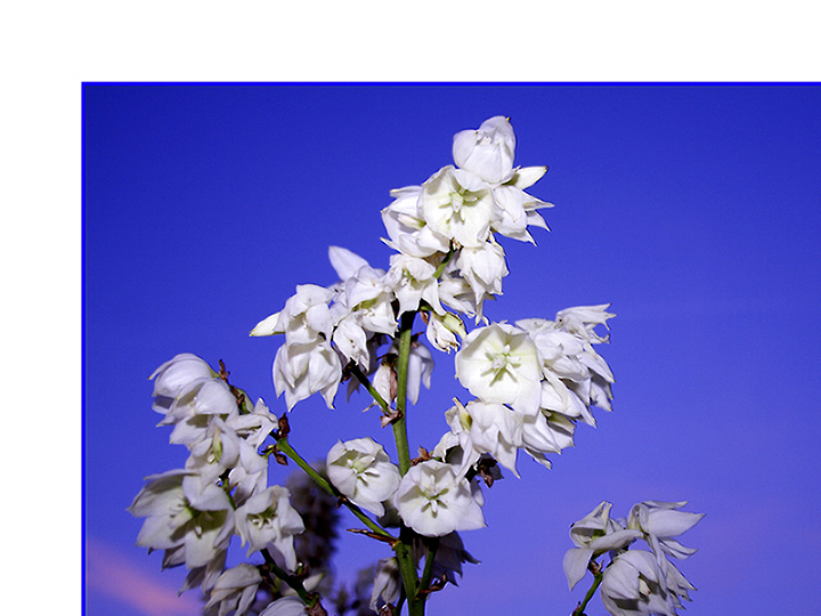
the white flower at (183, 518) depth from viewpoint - 749 millimeters
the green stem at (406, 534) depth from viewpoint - 807 millimeters
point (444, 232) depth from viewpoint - 780 millimeters
